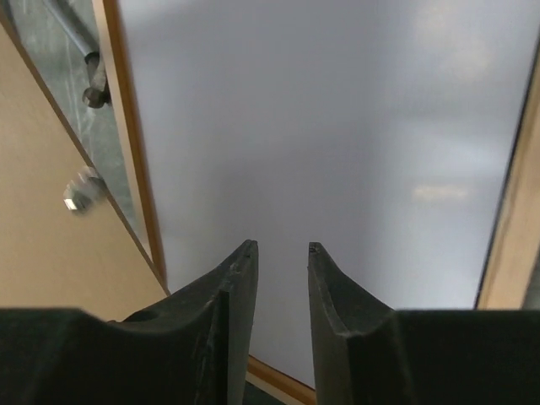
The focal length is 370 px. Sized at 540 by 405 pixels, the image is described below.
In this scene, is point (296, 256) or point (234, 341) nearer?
point (234, 341)

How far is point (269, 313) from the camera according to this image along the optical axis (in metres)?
0.340

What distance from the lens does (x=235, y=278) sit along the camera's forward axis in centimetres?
10.1

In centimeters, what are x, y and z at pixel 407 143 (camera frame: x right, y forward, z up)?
(8.0, 20.7, 3.4)

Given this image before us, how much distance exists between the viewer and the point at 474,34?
0.551 ft

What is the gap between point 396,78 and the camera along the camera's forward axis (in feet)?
0.648

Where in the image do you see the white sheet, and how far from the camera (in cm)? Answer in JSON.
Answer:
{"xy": [337, 126], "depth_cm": 23.0}

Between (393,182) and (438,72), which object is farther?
(393,182)

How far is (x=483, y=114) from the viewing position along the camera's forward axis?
6.99 inches

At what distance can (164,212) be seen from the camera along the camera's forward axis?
38.4 centimetres

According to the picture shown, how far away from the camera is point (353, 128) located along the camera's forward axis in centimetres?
22.4

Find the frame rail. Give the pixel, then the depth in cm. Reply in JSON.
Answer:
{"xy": [538, 169], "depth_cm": 15.4}

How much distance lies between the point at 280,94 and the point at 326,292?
0.609 ft

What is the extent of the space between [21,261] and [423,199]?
0.198 metres

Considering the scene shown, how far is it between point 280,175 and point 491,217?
0.142 metres

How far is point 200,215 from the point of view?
350mm

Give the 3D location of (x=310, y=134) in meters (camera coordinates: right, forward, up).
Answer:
(0.027, 0.245, 0.046)

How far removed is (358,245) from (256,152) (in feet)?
0.336

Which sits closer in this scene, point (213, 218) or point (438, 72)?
point (438, 72)
